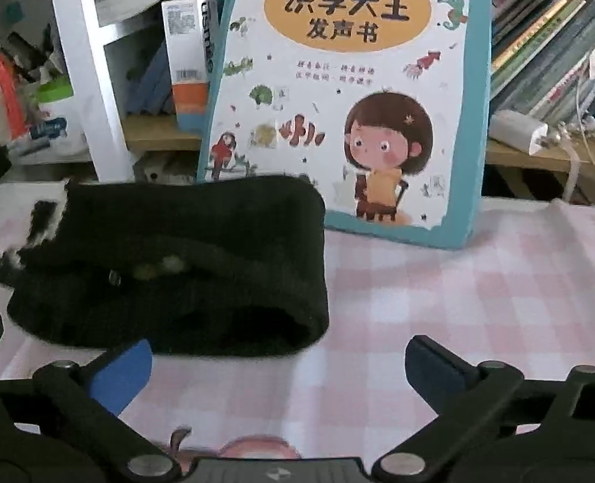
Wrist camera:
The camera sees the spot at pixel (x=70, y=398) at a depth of 0.071 m.
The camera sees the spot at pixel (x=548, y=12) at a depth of 0.328 m.
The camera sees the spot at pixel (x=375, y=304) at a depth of 0.278 m.
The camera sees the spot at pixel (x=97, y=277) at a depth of 0.232 m.
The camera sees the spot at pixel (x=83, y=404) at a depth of 0.069 m.
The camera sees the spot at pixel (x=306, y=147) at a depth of 0.341 m.
